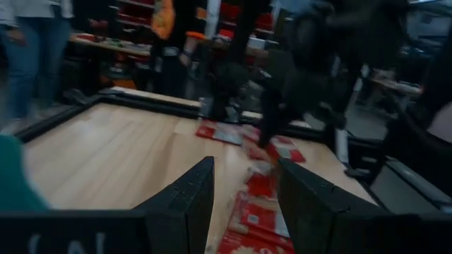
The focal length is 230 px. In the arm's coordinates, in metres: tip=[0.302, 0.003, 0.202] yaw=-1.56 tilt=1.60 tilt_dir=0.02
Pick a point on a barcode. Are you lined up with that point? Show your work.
Barcode: pixel (253, 219)
Where the gripper would land if lowered vertically: below the picture
Error right in the picture ≈ 0.059 m
Error up in the picture ≈ 0.173 m
Picture right, in the arm's axes = (cos(yaw), sin(yaw)) = (cos(-1.56), sin(-1.56)) = (0.011, -1.000)
Picture up, in the arm's axes = (-sin(yaw), cos(yaw)) = (1.000, 0.011)
Move = error right × picture right + error up × picture up = 0.059 × (0.011, -1.000) + 0.173 × (1.000, 0.011) = (0.174, -0.057) m
Target = tip + move = (0.302, 0.003) + (0.174, -0.057) = (0.476, -0.054) m
Length of the move = √(0.174² + (-0.057)²) = 0.183 m
Lined up (within 0.02 m)? 0.183 ≥ 0.02, so no
